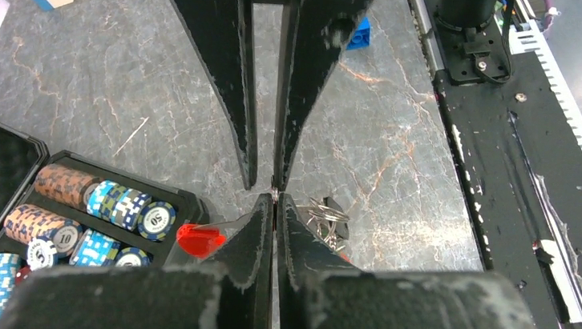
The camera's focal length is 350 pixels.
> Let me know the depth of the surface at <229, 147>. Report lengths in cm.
42.4 centimetres.
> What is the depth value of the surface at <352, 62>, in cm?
44.8 centimetres.
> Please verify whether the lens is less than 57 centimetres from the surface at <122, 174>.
Yes.
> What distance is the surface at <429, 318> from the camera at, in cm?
3.1 centimetres.
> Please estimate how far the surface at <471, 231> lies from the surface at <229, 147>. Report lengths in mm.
278 millimetres.
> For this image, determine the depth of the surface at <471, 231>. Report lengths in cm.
34.2 centimetres.
